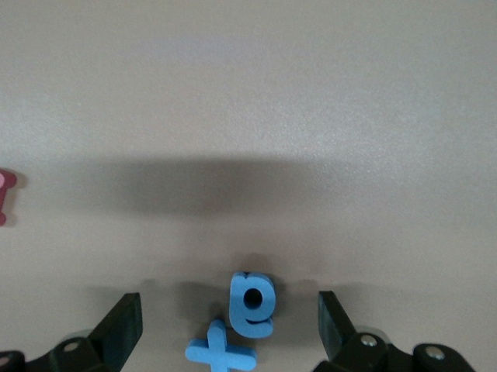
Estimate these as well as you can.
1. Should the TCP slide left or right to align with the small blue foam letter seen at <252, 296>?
Going by the photo, right.
